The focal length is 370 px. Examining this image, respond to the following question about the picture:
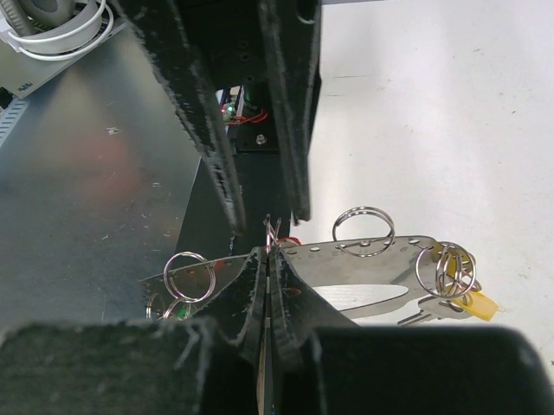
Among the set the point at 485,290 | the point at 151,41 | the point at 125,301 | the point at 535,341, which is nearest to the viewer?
the point at 151,41

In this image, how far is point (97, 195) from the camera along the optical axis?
0.481 meters

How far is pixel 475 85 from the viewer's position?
0.507m

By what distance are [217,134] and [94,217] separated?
0.379 meters

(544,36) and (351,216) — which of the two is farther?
(544,36)

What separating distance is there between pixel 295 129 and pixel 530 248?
0.338 metres

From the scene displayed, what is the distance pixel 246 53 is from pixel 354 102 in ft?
1.222

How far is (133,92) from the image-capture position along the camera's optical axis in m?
0.595

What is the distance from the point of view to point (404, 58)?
0.559 m

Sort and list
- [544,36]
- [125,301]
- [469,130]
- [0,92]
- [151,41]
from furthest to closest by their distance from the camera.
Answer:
[0,92] > [544,36] > [469,130] > [125,301] > [151,41]

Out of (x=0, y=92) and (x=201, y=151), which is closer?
(x=201, y=151)

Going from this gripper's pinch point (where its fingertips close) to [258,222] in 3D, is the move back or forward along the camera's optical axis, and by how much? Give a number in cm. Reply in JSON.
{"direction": "forward", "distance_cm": 27.4}

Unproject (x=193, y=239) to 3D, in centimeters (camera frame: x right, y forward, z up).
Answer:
(-9.5, 42.2, -3.6)

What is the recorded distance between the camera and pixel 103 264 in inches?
16.56

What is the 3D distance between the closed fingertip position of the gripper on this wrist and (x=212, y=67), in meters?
0.093

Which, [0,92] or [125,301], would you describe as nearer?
[125,301]

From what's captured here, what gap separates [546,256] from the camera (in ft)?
1.186

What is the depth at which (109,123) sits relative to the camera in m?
0.560

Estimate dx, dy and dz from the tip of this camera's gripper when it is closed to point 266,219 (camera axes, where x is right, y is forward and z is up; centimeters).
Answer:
(-0.9, 26.6, 0.6)

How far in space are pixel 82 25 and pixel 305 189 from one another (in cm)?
63.8

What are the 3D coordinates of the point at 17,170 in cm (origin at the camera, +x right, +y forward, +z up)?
(-37.3, 52.9, 5.3)

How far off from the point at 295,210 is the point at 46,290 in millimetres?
380

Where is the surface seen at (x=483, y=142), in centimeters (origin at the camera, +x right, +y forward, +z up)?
(24.8, 45.0, 7.8)

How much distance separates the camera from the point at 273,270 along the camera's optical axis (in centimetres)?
11.6

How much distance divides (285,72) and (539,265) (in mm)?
349

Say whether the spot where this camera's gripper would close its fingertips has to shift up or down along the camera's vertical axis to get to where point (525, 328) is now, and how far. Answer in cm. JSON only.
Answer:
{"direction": "down", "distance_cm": 8.8}

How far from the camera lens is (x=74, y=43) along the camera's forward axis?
2.040 feet
